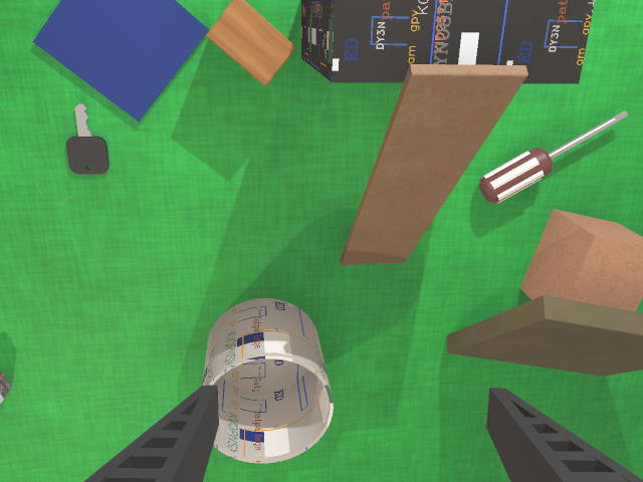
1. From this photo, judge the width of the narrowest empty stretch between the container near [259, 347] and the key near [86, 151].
~5.4 inches
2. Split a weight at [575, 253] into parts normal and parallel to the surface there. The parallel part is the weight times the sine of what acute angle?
~90 degrees
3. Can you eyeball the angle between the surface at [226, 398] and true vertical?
~0 degrees
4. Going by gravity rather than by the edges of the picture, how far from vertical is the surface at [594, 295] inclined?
~90 degrees
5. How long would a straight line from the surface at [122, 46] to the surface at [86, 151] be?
~2.9 inches
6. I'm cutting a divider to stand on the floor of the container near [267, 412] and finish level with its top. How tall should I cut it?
~3.0 inches
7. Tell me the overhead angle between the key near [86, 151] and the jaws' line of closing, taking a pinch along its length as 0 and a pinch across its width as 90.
~88 degrees
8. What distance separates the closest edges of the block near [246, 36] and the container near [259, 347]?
~6.5 inches
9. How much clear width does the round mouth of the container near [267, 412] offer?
~3.4 inches
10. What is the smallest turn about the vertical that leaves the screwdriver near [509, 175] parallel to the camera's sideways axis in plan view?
~29 degrees
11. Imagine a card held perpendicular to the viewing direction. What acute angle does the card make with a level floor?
~24 degrees
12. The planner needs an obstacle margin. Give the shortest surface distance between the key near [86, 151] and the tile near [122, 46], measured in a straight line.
~0.5 inches
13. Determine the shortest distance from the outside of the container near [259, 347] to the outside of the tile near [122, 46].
~6.0 inches
